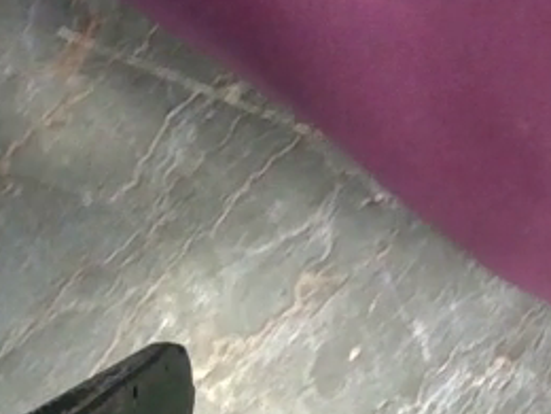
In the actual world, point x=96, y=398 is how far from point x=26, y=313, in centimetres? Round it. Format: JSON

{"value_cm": 7}

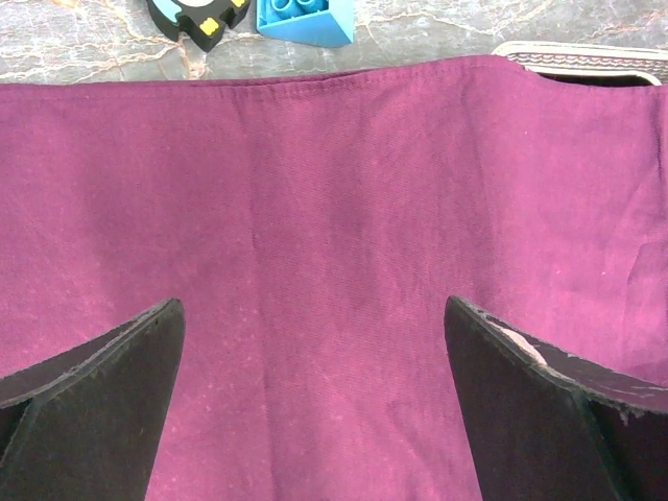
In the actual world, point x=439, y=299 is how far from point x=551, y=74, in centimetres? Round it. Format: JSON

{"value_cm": 16}

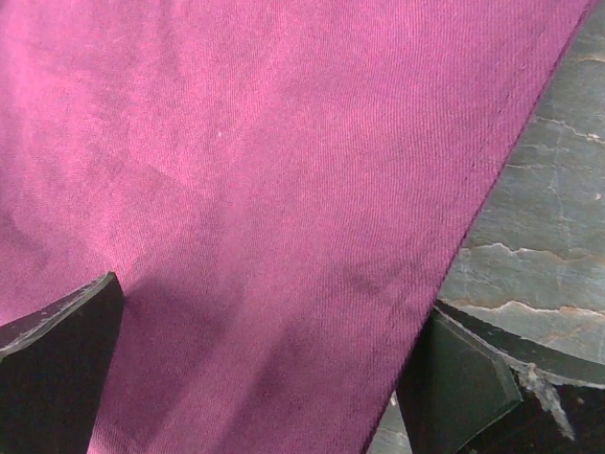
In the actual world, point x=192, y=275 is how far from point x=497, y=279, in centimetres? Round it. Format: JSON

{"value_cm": 11}

